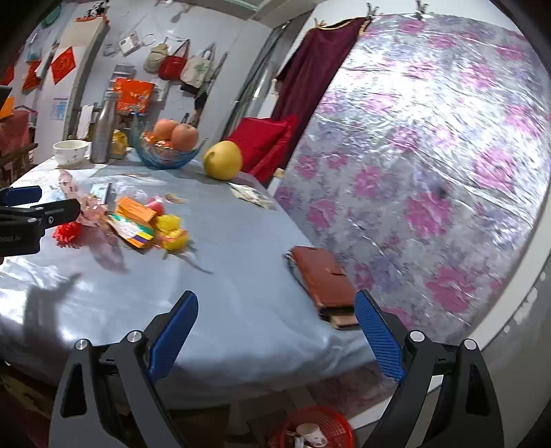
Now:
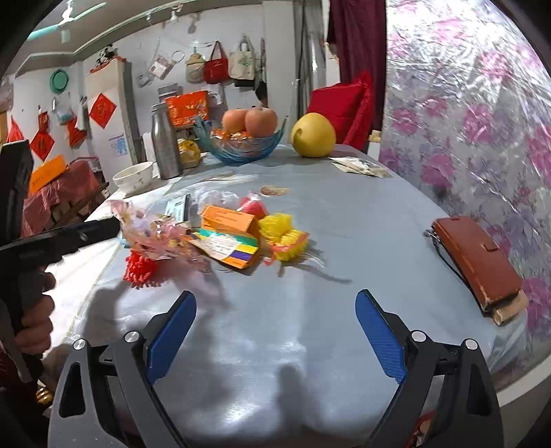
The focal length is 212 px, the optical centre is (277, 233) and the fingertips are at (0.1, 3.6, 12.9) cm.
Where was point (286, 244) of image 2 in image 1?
[172, 237]
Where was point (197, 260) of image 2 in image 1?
[109, 235]
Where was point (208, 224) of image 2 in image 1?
[120, 211]
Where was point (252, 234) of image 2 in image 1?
[151, 225]
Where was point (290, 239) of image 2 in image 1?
[175, 234]
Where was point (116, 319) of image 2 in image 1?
[42, 267]
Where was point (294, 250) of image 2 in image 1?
[177, 243]
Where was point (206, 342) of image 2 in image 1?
[106, 292]
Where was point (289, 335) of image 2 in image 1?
[163, 297]
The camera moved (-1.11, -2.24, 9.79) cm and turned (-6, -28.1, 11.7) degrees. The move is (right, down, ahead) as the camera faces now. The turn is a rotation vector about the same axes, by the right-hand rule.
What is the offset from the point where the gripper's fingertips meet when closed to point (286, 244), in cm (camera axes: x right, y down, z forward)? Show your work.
Match in image 1: (172, 237)
Lens distortion: too large to triangulate
Depth by eye ≈ 23.3 cm
Right of the camera = (x - centre x) · depth / focal length = (286 - 277) · 23.3 / 212 = 1.0 cm
Down from the camera = (y - centre y) · depth / focal length = (244 - 233) · 23.3 / 212 = 1.2 cm
Offset = (right, down, depth) - fingertips = (1.0, 1.2, 23.3) - (0.1, 3.6, 12.9) = (0.9, -2.4, 10.4) cm
If I closed now, would that point be between the fingertips? no
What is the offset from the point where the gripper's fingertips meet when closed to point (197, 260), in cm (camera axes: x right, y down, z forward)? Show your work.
Match in image 1: (109, 235)
Lens distortion: too large to triangulate
Depth by eye ≈ 24.6 cm
Right of the camera ≈ -9.9 cm
Down from the camera ≈ 3.3 cm
Offset = (right, down, depth) - fingertips = (-9.9, 3.3, 24.6) - (0.1, 3.6, 12.9) = (-10.0, -0.3, 11.7) cm
If I closed now, would that point be between the fingertips? no
